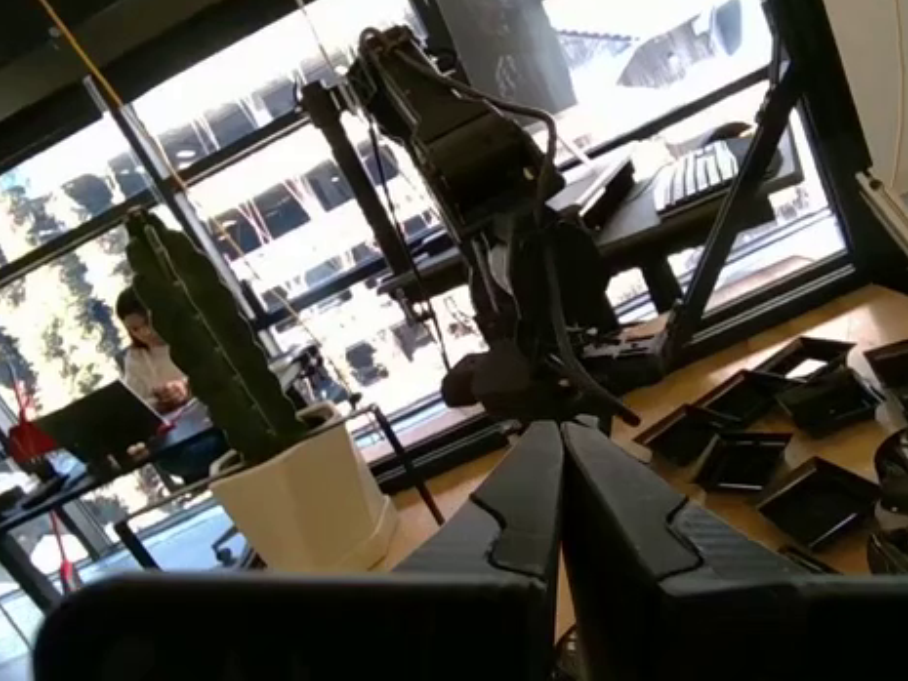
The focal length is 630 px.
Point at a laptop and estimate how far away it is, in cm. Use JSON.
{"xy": [104, 420], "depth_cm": 207.1}
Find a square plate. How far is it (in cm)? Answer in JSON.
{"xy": [821, 502], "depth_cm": 38.6}
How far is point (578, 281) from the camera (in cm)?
41.7
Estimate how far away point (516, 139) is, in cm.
44.7
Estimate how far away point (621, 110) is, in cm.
294.3
